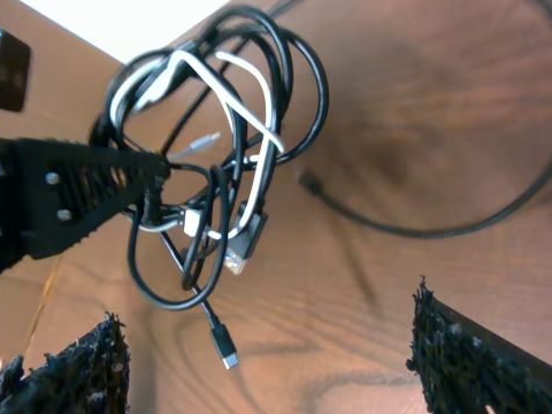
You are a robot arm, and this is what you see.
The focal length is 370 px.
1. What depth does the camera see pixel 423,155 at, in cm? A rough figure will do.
The depth is 29 cm.
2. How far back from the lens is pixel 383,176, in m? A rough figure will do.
About 0.31 m.
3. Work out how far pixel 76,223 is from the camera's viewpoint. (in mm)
Roughly 197 mm from the viewpoint.
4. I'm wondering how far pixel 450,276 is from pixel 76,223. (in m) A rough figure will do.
That's roughly 0.23 m.
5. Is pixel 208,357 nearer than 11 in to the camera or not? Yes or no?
no
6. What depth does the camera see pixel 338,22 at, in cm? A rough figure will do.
Maybe 42 cm.
